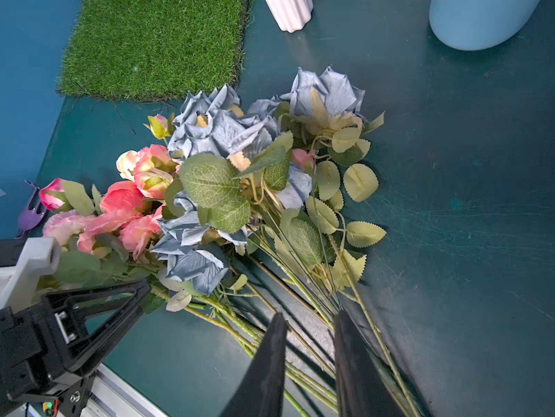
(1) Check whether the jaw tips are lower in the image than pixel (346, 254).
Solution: Yes
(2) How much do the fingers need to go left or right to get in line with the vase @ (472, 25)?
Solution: Right 16.6 centimetres
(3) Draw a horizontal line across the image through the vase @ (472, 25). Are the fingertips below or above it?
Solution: Below
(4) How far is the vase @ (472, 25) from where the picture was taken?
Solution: 23.3 centimetres
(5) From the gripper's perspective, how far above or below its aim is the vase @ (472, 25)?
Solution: Up 12.7 centimetres
